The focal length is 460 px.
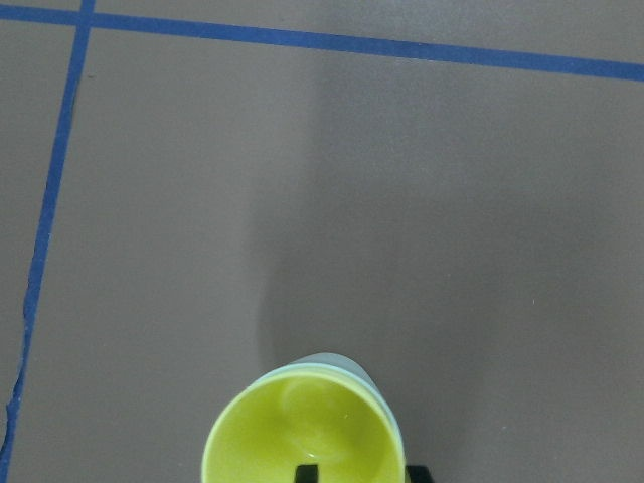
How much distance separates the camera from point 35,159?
0.30 metres

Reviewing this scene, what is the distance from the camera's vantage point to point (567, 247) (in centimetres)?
26.7

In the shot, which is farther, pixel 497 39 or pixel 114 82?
pixel 114 82

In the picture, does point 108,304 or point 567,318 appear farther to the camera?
point 108,304

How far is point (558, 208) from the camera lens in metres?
0.27

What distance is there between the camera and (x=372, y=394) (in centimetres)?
21.5

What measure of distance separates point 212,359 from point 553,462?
0.21 meters

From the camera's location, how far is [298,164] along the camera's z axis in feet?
0.94

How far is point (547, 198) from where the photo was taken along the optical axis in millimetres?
270

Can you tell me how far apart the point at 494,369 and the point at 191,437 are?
185 mm

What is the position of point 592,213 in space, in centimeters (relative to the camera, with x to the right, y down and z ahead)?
(15.5, -1.5, 26.7)

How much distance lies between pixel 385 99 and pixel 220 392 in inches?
8.08

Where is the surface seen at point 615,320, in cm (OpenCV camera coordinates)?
(16.6, 4.6, 26.2)

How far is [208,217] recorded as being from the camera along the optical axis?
0.951 ft

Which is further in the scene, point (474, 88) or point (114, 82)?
point (114, 82)

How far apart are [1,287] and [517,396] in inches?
12.91

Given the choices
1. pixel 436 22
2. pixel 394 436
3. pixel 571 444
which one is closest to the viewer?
pixel 394 436

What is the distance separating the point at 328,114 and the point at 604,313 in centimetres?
19.8

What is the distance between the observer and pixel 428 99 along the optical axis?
280 mm

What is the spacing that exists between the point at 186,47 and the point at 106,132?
0.248 feet

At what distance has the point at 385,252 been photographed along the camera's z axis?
0.28m

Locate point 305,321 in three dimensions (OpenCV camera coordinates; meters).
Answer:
(-0.010, 0.049, 0.280)

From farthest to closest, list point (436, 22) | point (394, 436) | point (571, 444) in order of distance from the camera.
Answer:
point (436, 22)
point (571, 444)
point (394, 436)
